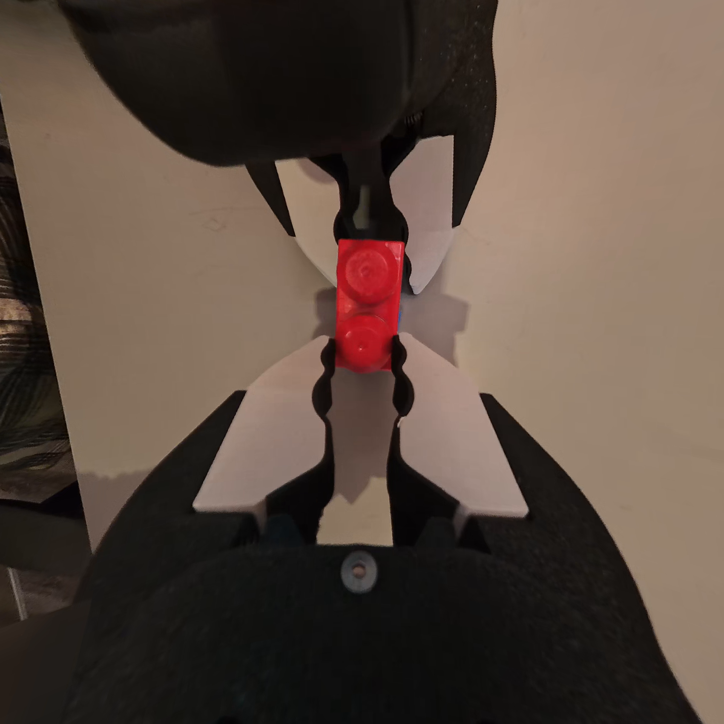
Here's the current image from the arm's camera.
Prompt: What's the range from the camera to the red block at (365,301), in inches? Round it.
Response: 5 inches

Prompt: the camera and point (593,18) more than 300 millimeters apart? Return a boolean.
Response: false

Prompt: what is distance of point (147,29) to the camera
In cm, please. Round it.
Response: 3 centimeters

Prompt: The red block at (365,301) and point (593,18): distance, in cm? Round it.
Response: 19 centimeters

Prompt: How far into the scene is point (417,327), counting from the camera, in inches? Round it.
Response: 8 inches

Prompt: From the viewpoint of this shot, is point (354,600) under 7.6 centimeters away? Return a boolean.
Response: true

